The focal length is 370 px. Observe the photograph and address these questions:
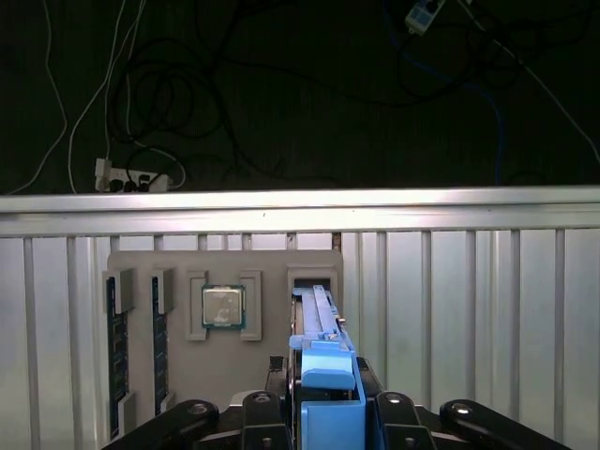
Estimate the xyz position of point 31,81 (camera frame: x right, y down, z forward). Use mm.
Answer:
(-864, -479, 1178)

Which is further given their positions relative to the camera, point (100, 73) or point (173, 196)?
point (100, 73)

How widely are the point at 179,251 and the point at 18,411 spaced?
21.4 centimetres

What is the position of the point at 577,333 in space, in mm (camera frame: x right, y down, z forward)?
(251, 93, 332)

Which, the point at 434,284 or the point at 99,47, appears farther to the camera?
the point at 99,47

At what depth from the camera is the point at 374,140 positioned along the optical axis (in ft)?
3.81

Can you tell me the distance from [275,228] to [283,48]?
99.9 cm

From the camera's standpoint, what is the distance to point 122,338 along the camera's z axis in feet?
1.04

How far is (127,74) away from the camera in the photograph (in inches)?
46.03

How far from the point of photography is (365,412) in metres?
0.11

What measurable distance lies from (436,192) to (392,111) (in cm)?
91.5

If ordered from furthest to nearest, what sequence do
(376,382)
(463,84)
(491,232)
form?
1. (463,84)
2. (491,232)
3. (376,382)

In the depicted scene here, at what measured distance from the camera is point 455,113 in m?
1.16

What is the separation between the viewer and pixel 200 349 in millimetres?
325

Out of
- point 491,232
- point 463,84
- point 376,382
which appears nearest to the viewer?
point 376,382

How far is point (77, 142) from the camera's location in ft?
3.86

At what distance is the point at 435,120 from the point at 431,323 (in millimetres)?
982

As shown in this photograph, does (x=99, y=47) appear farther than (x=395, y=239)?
Yes

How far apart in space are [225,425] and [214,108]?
117.4cm

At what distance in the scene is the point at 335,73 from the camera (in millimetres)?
1156

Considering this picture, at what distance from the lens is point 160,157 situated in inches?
46.02

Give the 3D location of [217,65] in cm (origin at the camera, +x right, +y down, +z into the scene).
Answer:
(-25.8, -51.8, 115.9)

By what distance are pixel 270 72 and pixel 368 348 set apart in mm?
1031
